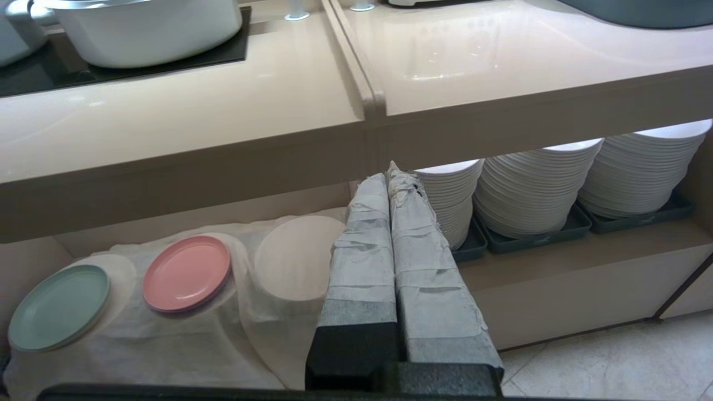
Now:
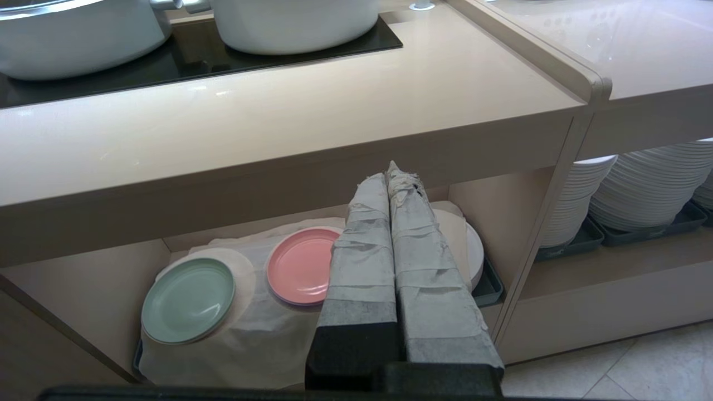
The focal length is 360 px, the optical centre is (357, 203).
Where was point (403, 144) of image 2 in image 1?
[175, 161]
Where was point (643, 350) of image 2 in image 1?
[551, 355]
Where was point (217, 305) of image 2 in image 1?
[87, 312]
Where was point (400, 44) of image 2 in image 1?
[243, 57]
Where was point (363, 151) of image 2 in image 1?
[135, 168]
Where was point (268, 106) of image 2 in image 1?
[78, 121]
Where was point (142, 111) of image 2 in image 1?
out of view
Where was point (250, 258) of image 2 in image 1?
[136, 264]
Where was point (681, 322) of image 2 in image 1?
[587, 327]
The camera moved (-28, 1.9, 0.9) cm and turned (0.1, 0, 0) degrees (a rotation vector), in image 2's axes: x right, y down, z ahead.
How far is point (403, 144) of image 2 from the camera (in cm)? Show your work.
Same point in image 1: (175, 161)
Lens distortion: small
Without the rotation = (175, 161) rotated by (-0.1, 0, 0) degrees = (175, 162)
Disparity in x = 175 - 403 = -228 px
Pixels from centre = 175 - 357 = -182 px
Depth = (focal length * move right - pixels from centre * move ahead) / disparity = (360 * (-28) - (-182) * 0.9) / (-228) = (-10080 - (-163.8)) / (-228) = -9916.2 / (-228) = 43.5 cm
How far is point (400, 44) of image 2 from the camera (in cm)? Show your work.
Same point in image 1: (243, 57)
Lens distortion: small
Without the rotation = (243, 57) rotated by (-0.1, 0, 0) degrees = (243, 58)
Disparity in x = 243 - 400 = -157 px
Pixels from centre = 243 - 357 = -114 px
Depth = (focal length * move right - pixels from centre * move ahead) / disparity = (360 * (-28) - (-114) * 0.9) / (-157) = (-10080 - (-102.6)) / (-157) = -9977.4 / (-157) = 63.6 cm
